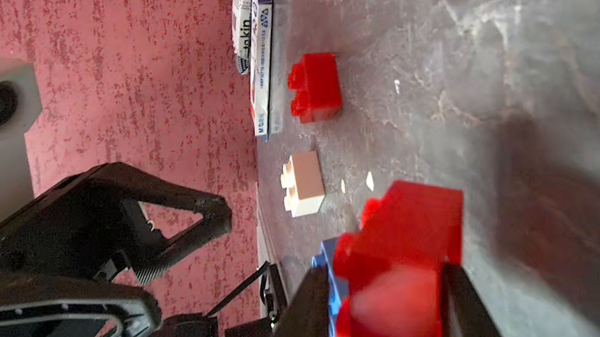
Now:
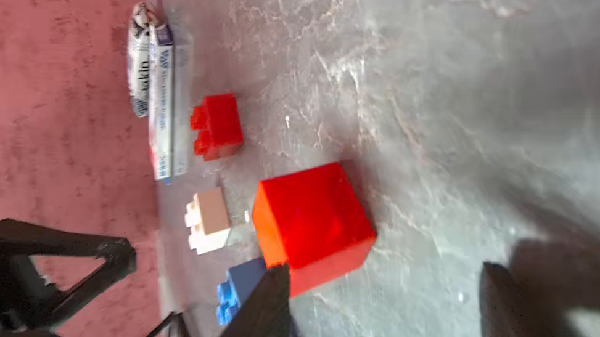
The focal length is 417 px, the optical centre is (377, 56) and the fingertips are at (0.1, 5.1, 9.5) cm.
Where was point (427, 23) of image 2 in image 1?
out of view
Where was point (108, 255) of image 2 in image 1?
[205, 211]
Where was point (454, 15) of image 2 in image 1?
out of view
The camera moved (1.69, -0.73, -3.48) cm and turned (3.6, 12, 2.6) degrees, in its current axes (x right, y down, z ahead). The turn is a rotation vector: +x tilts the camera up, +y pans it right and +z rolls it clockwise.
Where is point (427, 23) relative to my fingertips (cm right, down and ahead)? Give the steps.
Same point in image 1: out of view, so can't triangulate
Depth by eye ≈ 11.3 cm
Right of the camera = (x - centre x) · depth / focal length = (427 - 377) · 11.3 / 417 = 1.4 cm
Down from the camera = (y - centre y) · depth / focal length = (23 - 56) · 11.3 / 417 = -0.9 cm
From the fingertips = (right, down, depth) - fingertips = (1.4, -0.9, 11.3) - (0.1, 5.1, 9.5) = (1.3, -6.0, 1.8) cm
Between the fingers? no
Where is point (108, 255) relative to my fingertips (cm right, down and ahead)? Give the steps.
Same point in image 1: (205, 211)
Lens distortion: small, but non-square pixels can throw off triangulation
Depth by eye ≈ 22.9 cm
Right of the camera ≈ -14.8 cm
Down from the camera ≈ 10.2 cm
From the fingertips = (right, down, depth) - fingertips = (-14.8, 10.2, 22.9) - (0.1, 5.1, 9.5) = (-14.9, 5.1, 13.4) cm
Between the fingers? no
